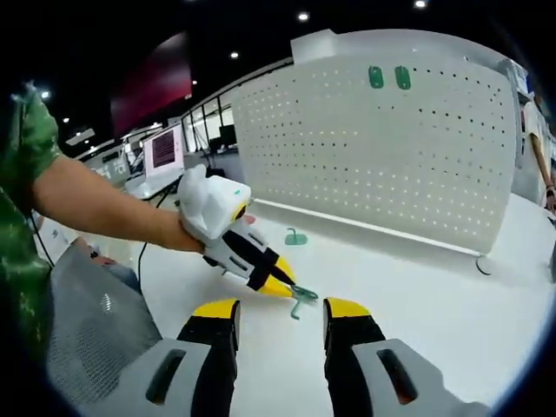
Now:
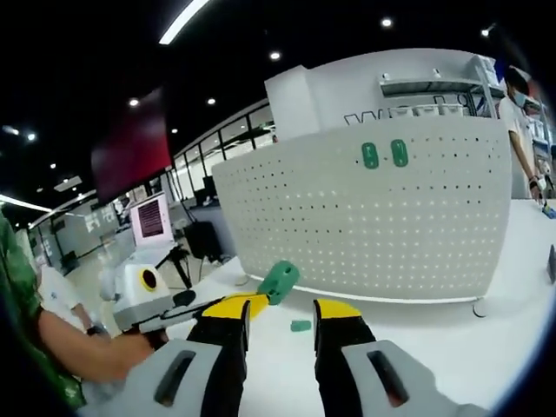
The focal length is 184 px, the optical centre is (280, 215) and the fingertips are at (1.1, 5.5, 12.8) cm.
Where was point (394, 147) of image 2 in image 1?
[398, 72]
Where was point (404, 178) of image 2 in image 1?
[407, 101]
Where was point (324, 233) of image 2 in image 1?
[330, 158]
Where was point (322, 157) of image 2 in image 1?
[333, 78]
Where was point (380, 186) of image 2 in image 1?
[384, 106]
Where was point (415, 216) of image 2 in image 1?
[417, 147]
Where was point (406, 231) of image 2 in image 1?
[408, 164]
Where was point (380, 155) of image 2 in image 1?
[385, 79]
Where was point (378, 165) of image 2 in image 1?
[383, 85]
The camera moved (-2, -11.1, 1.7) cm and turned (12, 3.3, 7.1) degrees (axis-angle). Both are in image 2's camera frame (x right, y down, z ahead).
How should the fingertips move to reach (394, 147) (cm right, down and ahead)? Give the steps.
Match in image 1: (398, 72)
Lens distortion: too large to triangulate
Depth ≈ 23.6 cm
Right of the camera ≈ 18.0 cm
Down from the camera ≈ -10.7 cm
From the fingertips = (right, down, depth) - fingertips = (18.0, -10.7, 23.6) - (1.1, 5.5, 12.8) = (16.9, -16.2, 10.8) cm
If I closed now, would that point be between the fingertips? no
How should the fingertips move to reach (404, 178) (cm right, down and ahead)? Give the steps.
Match in image 1: (407, 101)
Lens distortion: too large to triangulate
Depth ≈ 24.5 cm
Right of the camera ≈ 20.0 cm
Down from the camera ≈ -5.9 cm
From the fingertips = (right, down, depth) - fingertips = (20.0, -5.9, 24.5) - (1.1, 5.5, 12.8) = (18.9, -11.4, 11.7) cm
If I closed now, would that point be between the fingertips? no
